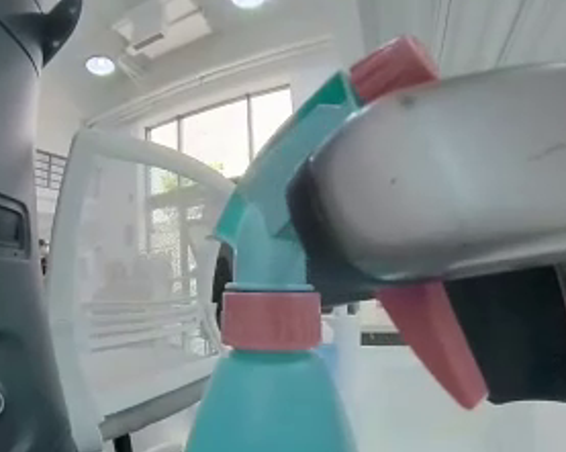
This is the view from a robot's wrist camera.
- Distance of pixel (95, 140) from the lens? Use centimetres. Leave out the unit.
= 45.2
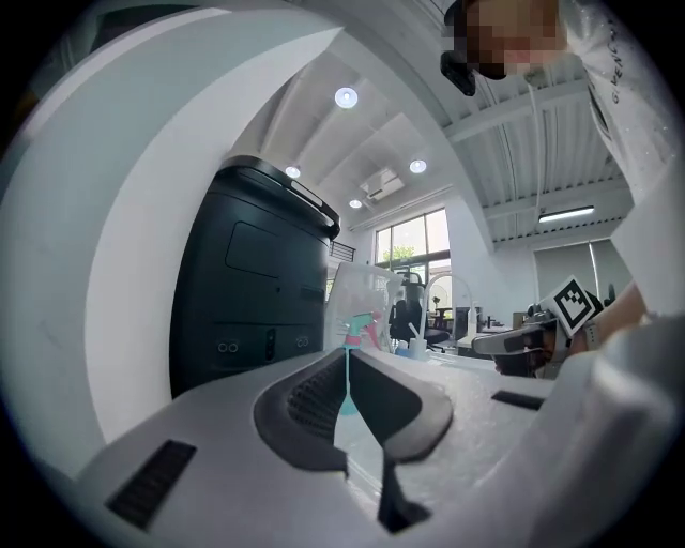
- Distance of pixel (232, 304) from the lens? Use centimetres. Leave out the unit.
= 34.1
